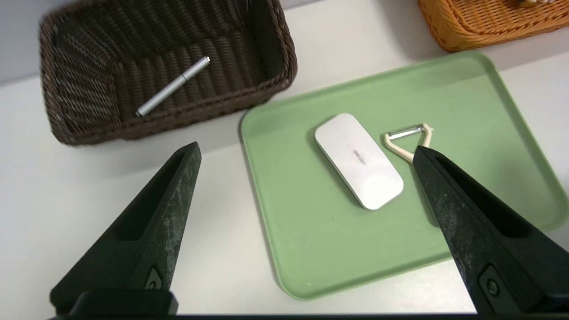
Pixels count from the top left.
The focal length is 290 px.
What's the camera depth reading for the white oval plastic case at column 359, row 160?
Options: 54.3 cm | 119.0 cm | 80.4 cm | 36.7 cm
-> 36.7 cm
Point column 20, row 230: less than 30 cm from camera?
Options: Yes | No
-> No
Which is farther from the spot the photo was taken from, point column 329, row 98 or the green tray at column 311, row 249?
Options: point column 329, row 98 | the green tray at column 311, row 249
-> point column 329, row 98
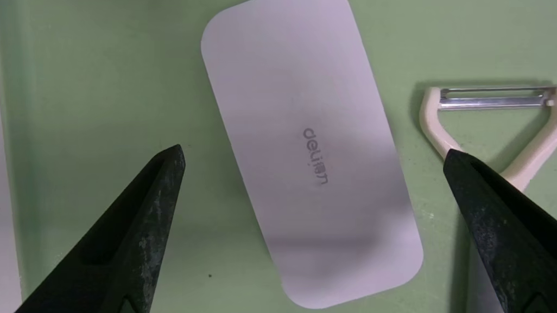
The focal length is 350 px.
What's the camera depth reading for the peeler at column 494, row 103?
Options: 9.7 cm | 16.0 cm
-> 16.0 cm
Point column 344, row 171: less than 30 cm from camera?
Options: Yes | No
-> Yes
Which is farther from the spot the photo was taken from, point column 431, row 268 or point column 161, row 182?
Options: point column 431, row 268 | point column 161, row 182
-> point column 431, row 268
